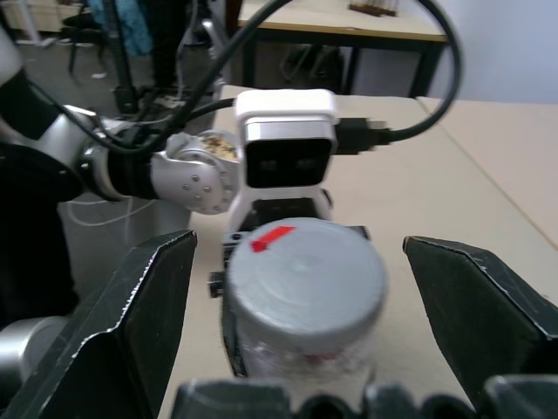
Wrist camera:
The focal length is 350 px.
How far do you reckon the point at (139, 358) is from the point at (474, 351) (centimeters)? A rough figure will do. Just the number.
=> 7
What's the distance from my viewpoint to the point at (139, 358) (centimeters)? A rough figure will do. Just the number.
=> 6
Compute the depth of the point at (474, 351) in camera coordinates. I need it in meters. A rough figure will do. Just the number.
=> 0.07
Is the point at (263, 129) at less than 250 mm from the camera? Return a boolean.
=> True
